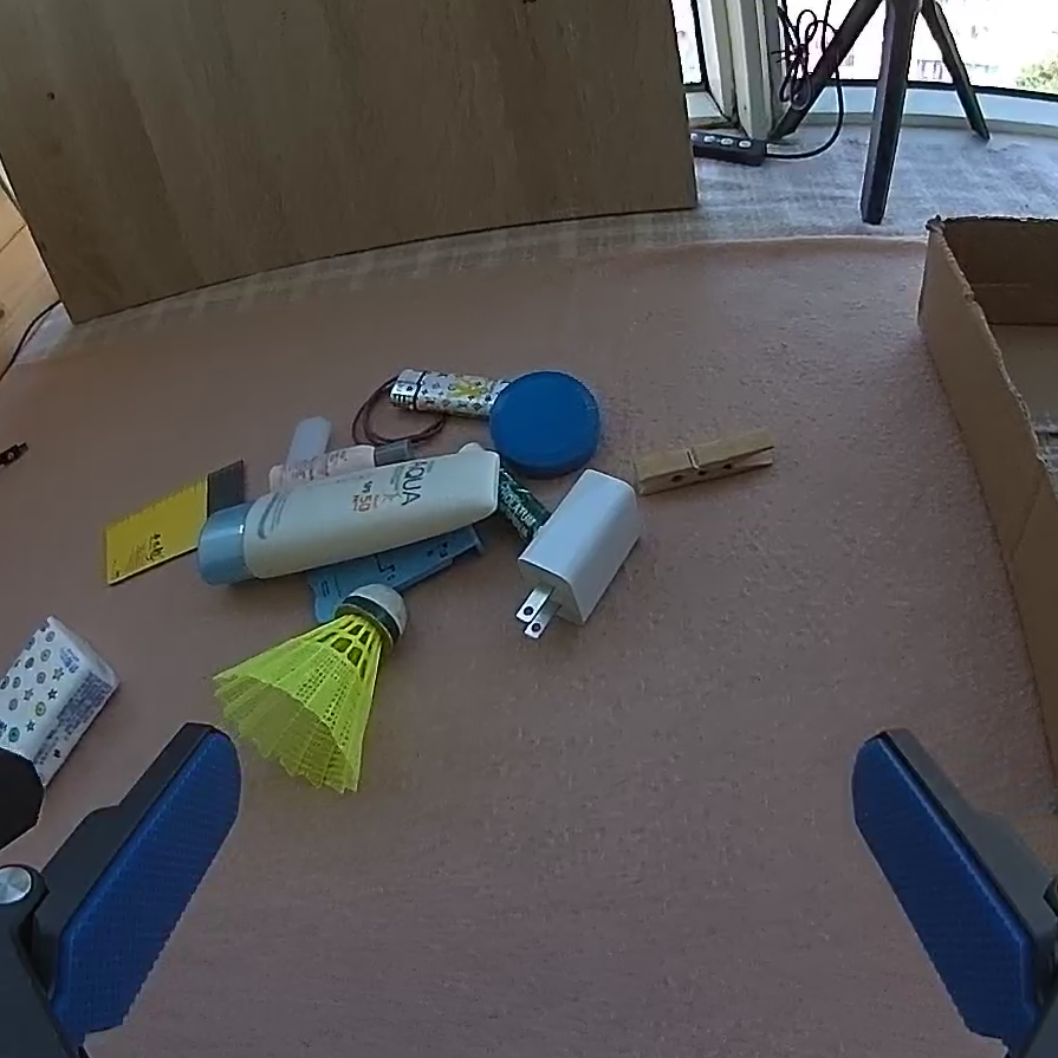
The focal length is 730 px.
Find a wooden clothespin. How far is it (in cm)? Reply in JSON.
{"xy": [752, 450], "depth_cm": 29.3}
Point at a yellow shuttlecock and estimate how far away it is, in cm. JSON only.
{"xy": [299, 701], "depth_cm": 21.9}
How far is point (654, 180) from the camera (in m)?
0.43
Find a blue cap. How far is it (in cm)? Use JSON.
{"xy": [542, 423], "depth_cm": 31.9}
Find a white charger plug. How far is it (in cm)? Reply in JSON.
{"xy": [588, 536], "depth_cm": 25.8}
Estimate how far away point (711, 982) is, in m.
0.19
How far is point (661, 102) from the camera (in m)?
0.39
